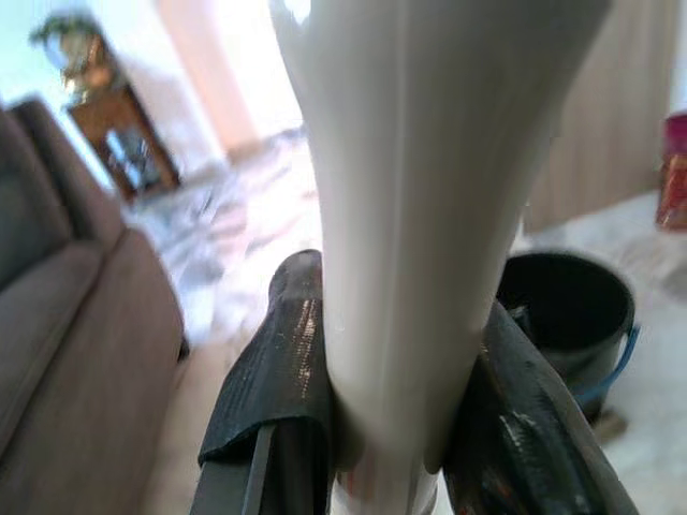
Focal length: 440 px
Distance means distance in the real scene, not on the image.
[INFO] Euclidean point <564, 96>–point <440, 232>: 24 millimetres
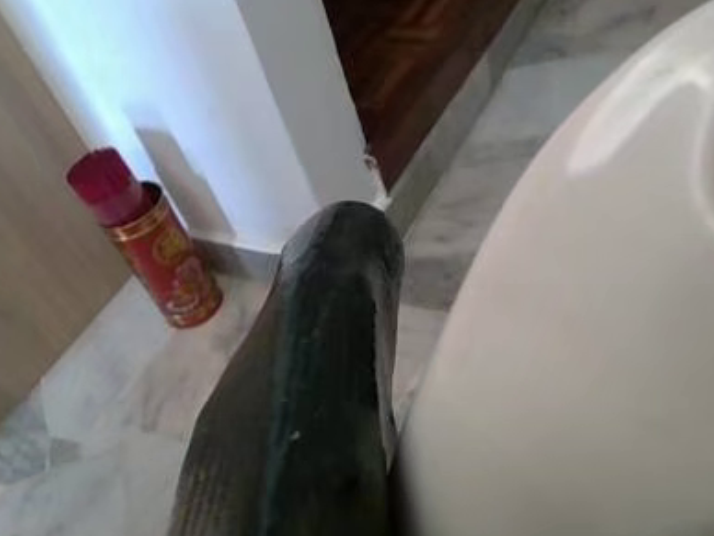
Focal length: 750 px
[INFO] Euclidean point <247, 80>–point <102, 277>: 537 millimetres
